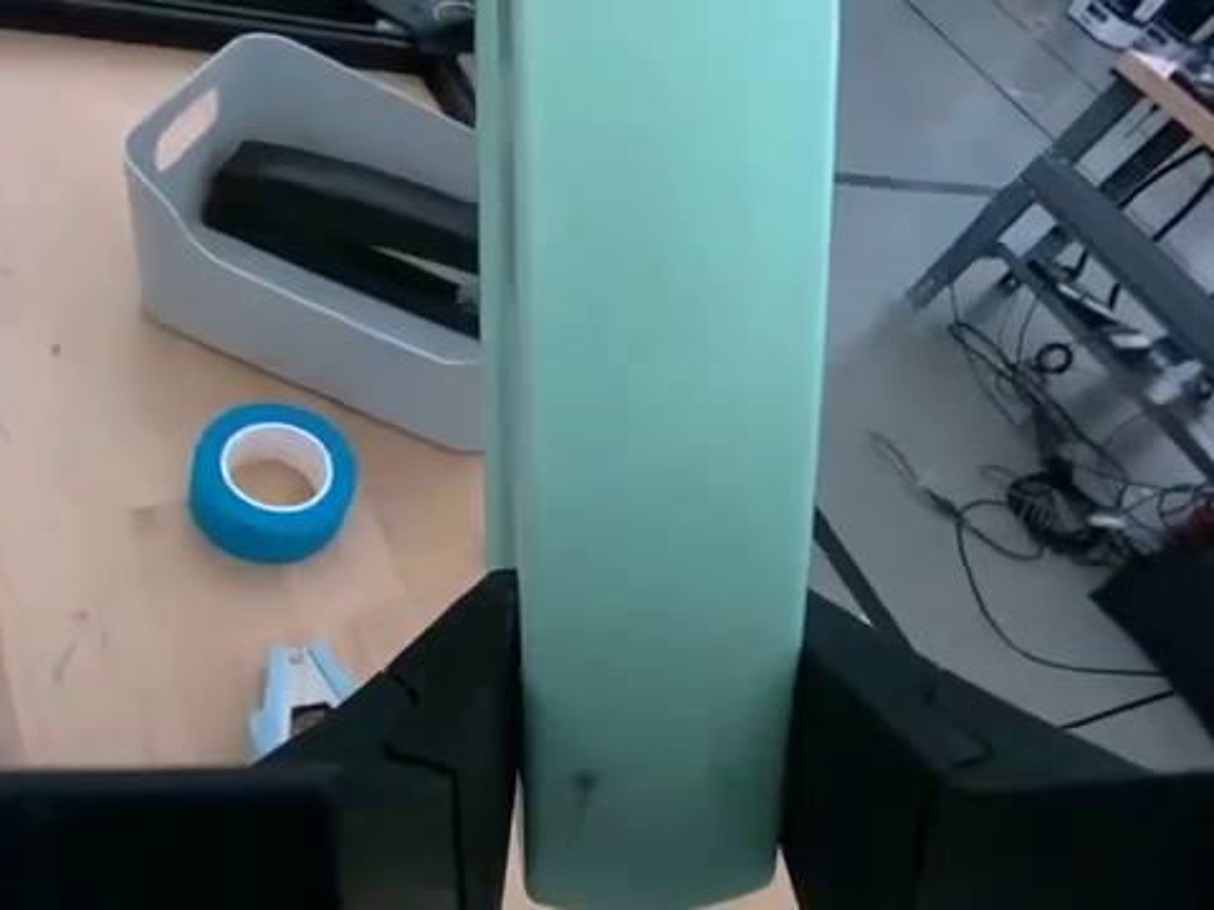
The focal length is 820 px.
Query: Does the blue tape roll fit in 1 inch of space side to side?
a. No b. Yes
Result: a.
